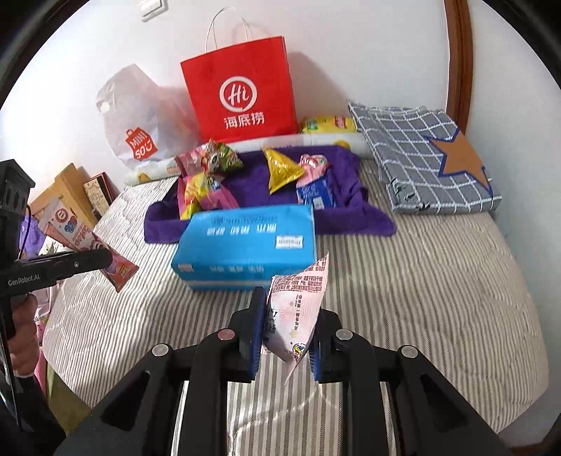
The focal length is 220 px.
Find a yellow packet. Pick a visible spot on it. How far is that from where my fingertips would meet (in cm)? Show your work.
Where the fingertips would meet: at (286, 297), depth: about 12.9 cm
Yellow packet: at (285, 171), depth: about 32.9 cm
Forward = object depth - fingertip depth = 32.9 - 12.9 = 20.0 cm
Right of the fingertips: about 0.0 cm
Down from the fingertips: about -14.1 cm
Straight-line distance = sqrt(forward^2 + right^2 + down^2) = sqrt(20.0^2 + 0.0^2 + (-14.1)^2) = 24.5 cm
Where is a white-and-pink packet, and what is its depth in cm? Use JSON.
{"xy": [297, 295], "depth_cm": 9.1}
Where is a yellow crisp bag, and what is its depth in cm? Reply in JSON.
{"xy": [326, 124], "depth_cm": 45.9}
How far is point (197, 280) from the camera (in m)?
0.228
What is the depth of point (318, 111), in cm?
49.7
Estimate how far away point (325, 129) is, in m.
0.444
